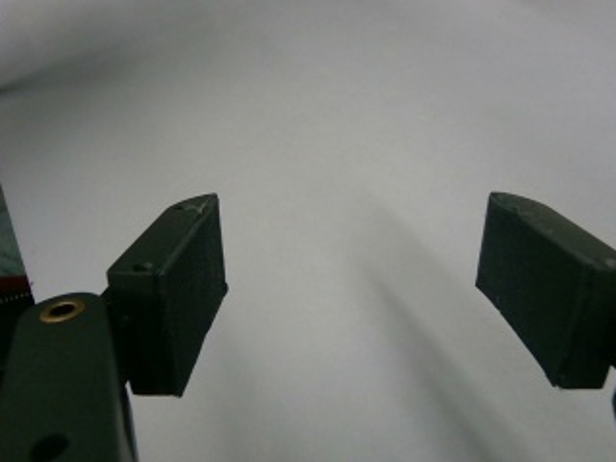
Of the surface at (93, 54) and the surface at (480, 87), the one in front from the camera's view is the surface at (480, 87).
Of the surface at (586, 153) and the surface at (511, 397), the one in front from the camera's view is the surface at (511, 397).
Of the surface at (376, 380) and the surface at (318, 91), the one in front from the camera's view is the surface at (376, 380).
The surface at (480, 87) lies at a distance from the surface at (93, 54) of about 10.9 inches.
